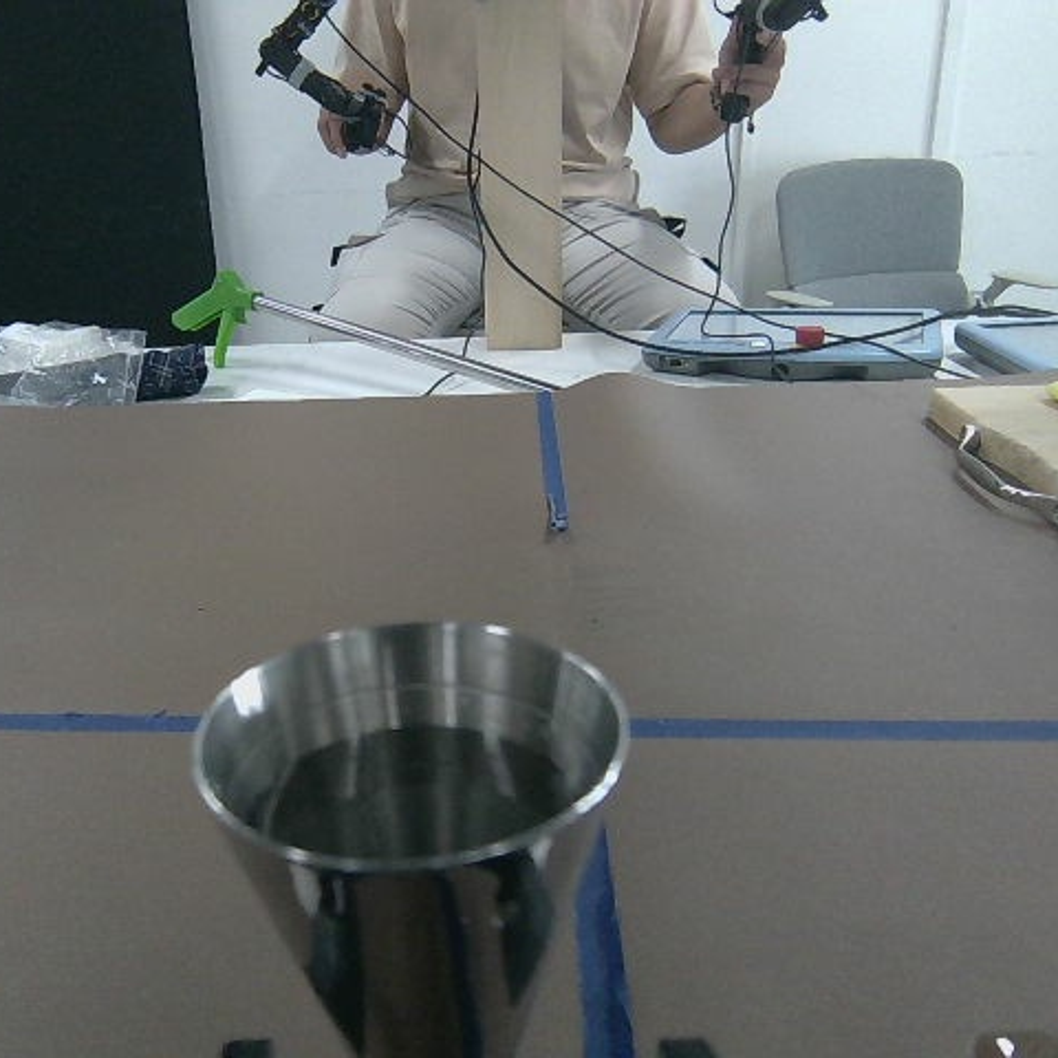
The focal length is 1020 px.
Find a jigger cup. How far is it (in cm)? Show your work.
Pixel: (404, 781)
Edges: (322, 1003), (452, 625)
Span in the image = √((452 - 322)² + (1003 - 625)²) = 400 px
Physical span ≈ 4.8 cm
Distance = focal length · physical span / span in the image = 1020 · 4.8 / 400 = 12.2 cm
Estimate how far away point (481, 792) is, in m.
0.132
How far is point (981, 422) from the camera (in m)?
0.515
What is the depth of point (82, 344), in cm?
99.9
